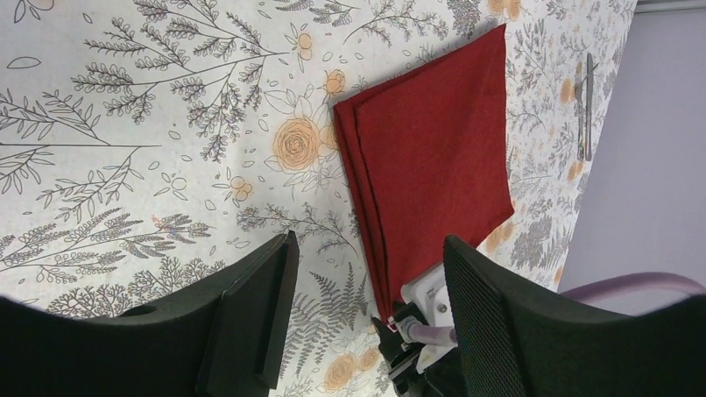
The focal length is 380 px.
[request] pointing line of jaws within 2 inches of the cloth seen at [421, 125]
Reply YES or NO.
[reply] NO
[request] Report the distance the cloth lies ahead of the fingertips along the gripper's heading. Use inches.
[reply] 7.5 inches
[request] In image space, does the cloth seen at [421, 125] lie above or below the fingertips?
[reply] above
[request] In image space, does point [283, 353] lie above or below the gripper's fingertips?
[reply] below
